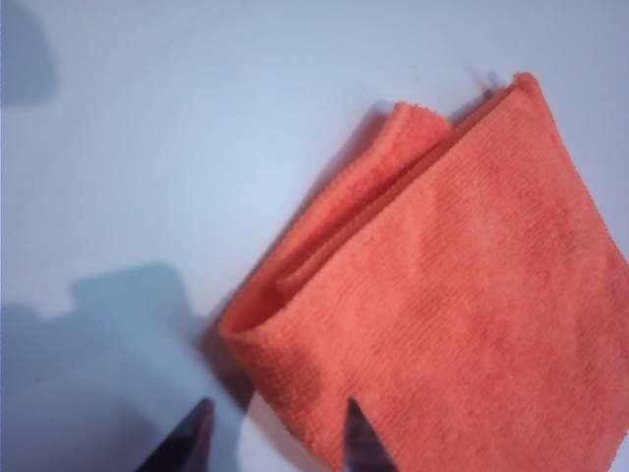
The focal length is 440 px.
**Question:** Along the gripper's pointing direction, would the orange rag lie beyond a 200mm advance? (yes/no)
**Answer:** no

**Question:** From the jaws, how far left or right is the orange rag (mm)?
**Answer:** right: 52

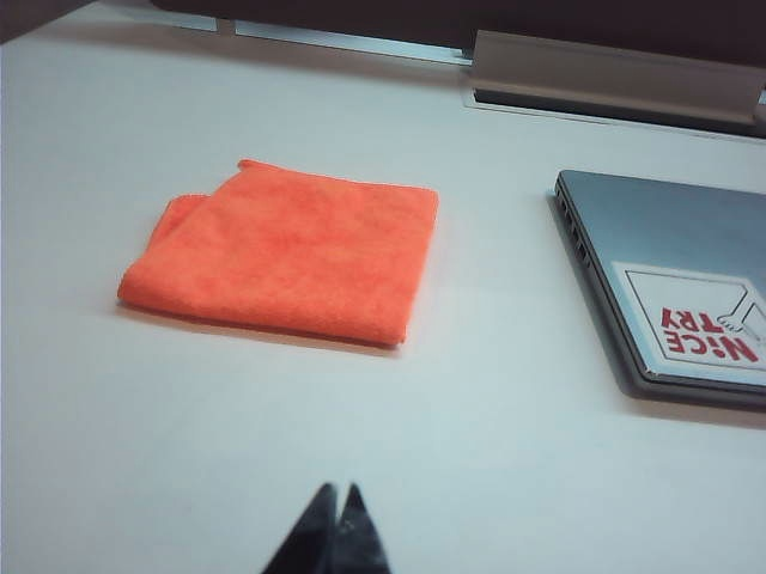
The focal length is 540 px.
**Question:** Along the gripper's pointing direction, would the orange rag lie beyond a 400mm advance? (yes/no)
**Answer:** no

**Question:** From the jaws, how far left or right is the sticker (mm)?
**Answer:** right: 182

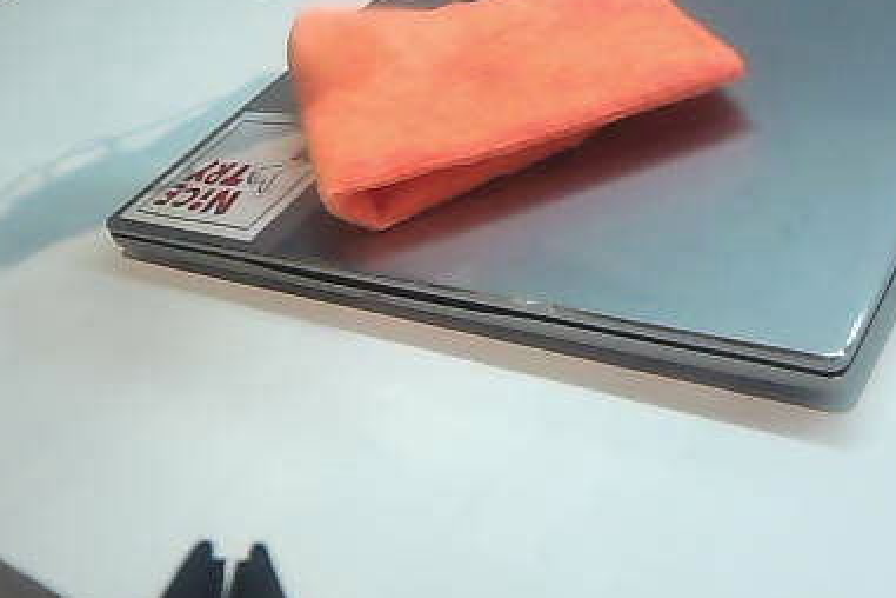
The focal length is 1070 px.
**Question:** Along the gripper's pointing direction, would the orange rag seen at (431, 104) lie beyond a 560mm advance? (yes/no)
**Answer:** no

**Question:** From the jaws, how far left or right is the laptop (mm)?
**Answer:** right: 127

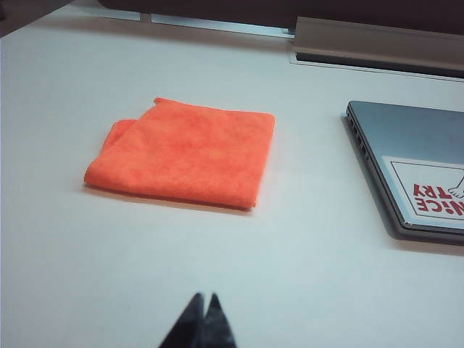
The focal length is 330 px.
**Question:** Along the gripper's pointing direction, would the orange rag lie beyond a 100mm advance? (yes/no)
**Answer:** yes

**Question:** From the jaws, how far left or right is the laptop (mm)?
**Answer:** right: 198

